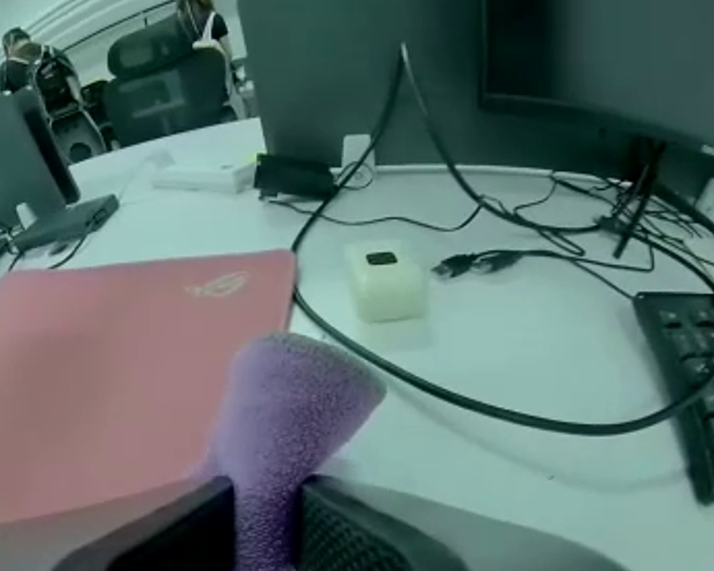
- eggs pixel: eggs not found
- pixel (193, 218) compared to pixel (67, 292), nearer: pixel (67, 292)
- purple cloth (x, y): (284, 400)
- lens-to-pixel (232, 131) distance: 771 mm
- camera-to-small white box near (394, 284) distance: 205 mm
